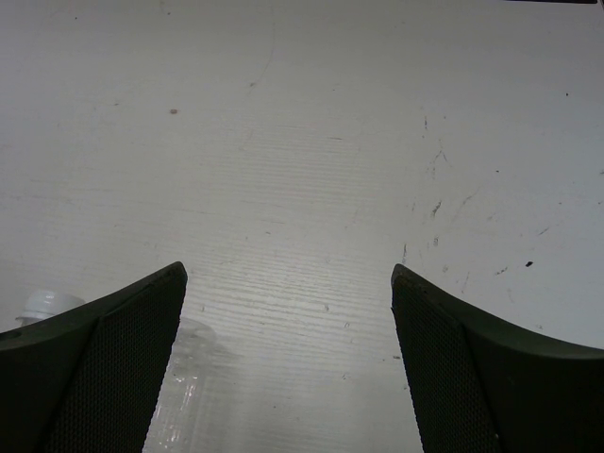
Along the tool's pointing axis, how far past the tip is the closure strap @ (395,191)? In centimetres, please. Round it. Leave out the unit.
closure strap not visible
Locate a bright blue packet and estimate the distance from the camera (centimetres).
not visible
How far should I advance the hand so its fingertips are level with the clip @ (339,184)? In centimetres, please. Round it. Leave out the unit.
not in view
